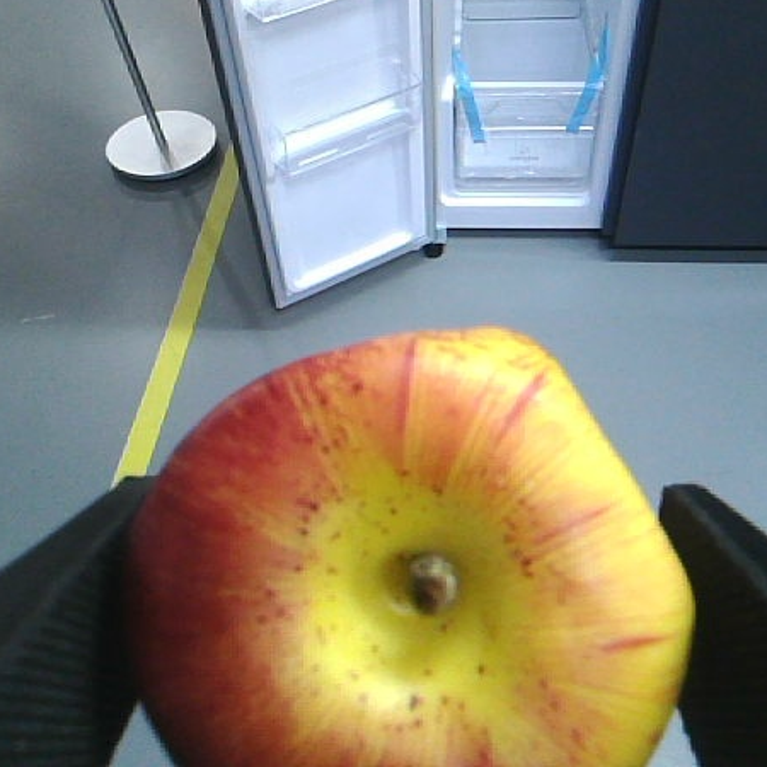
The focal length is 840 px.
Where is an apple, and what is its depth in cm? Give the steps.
Position in the image: (403, 561)
Edge pixels: (130, 547), (670, 547)
Span in the image = 670 − 130 = 540 px
True span ≈ 6.4 cm
Distance from the camera = focal length × true span ÷ span in the image = 840 × 6.4 ÷ 540 = 10.0 cm
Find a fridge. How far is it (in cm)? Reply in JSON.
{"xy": [416, 94], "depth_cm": 149.2}
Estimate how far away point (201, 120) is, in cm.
218.1
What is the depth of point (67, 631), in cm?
8.8
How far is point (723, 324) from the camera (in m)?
1.66
